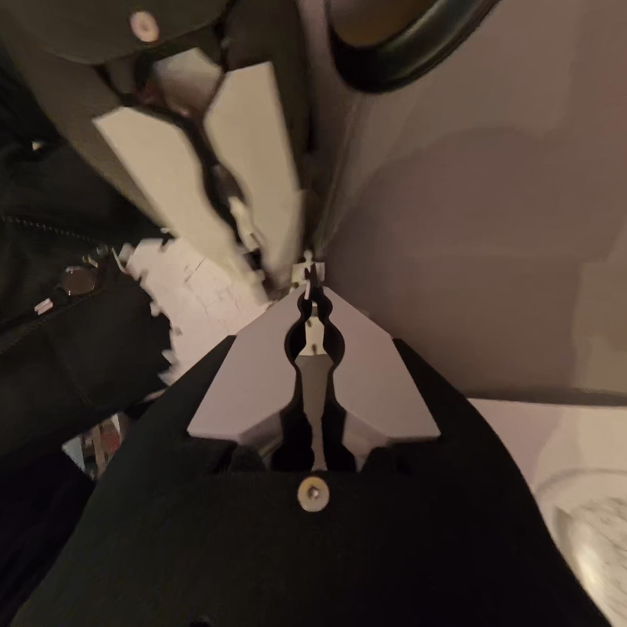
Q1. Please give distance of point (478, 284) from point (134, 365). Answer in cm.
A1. Roughly 34.0 centimetres in a straight line.

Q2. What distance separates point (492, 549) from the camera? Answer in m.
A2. I'd estimate 0.043 metres.

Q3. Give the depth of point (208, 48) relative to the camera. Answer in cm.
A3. Close to 8.2 centimetres.

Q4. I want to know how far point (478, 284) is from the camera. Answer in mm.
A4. Around 98 millimetres.

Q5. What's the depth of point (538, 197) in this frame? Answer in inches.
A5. 3.3 inches.

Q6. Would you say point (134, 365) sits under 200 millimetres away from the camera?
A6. nope

